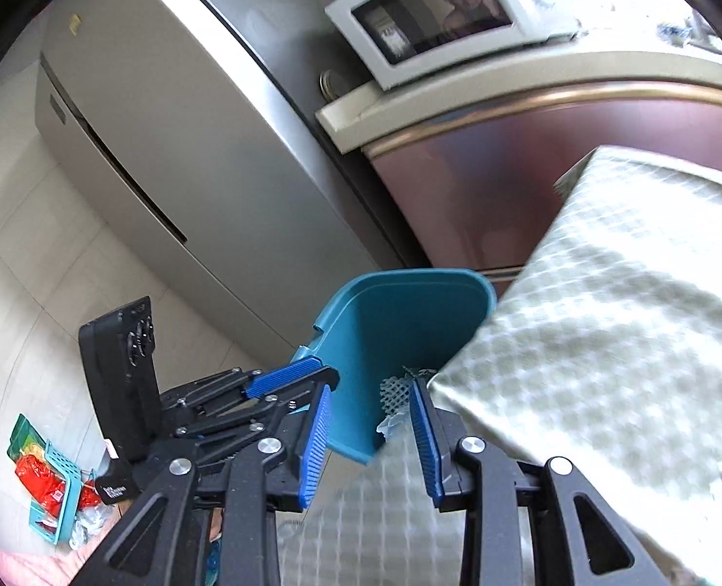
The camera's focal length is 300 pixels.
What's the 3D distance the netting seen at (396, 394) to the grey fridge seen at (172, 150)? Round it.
60 centimetres
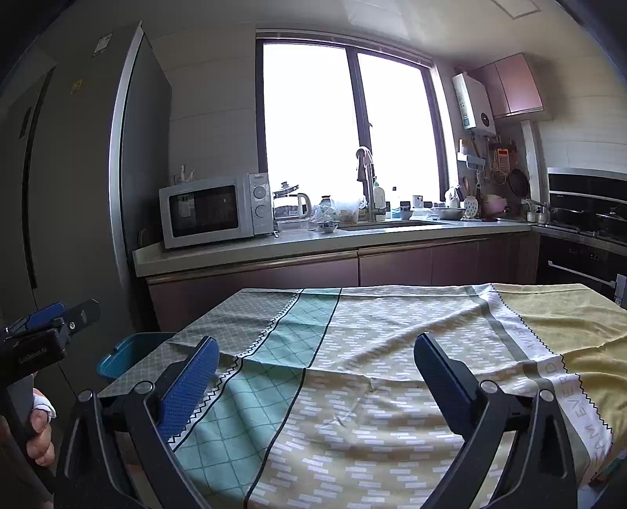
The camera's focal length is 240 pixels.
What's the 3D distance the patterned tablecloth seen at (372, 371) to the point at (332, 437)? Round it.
10 centimetres
